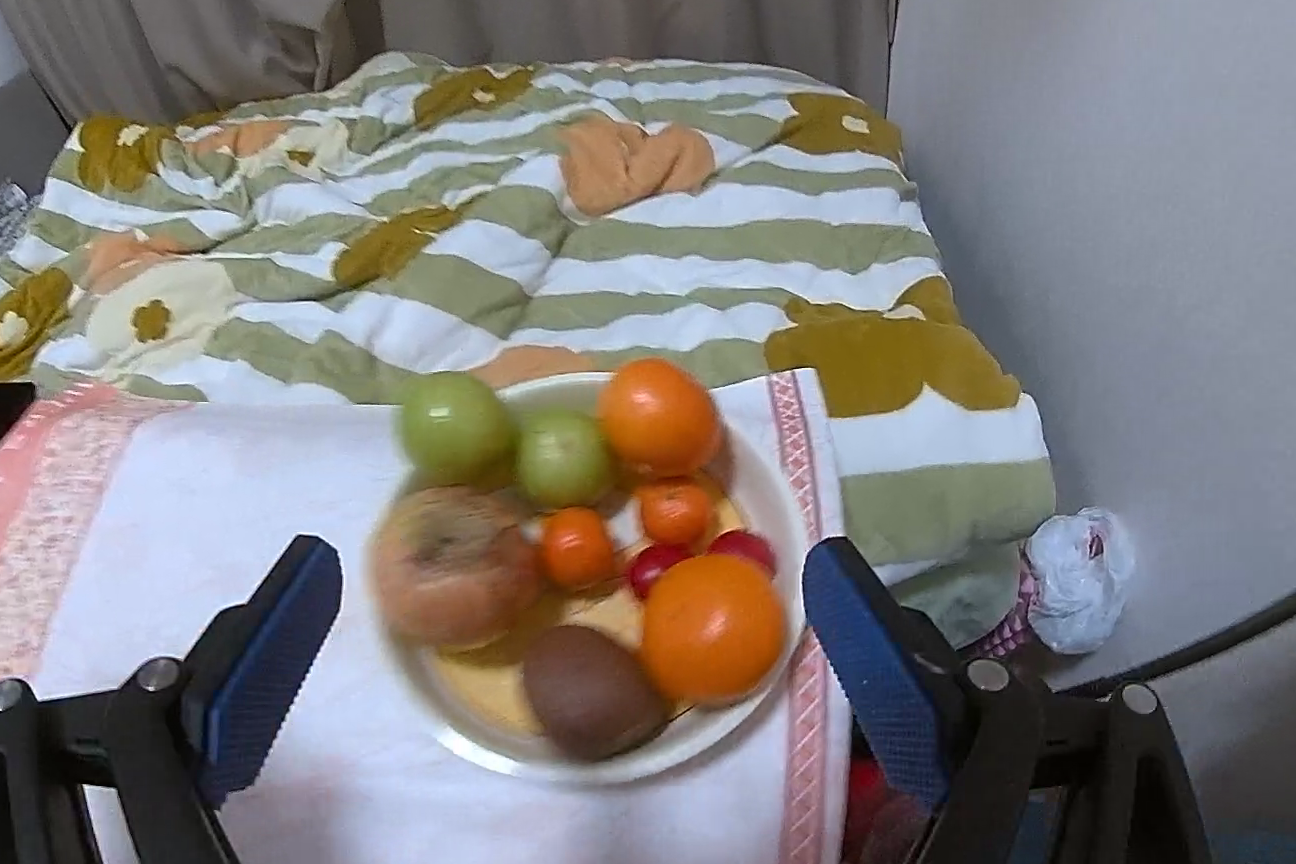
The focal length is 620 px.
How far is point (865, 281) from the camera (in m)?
0.636
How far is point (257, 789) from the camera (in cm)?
22.4
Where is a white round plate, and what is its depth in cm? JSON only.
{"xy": [766, 469], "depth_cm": 27.7}
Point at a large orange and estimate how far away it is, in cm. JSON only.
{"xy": [658, 416], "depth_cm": 26.1}
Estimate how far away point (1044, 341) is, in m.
0.623
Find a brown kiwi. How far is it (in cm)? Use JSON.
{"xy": [593, 691], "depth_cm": 20.8}
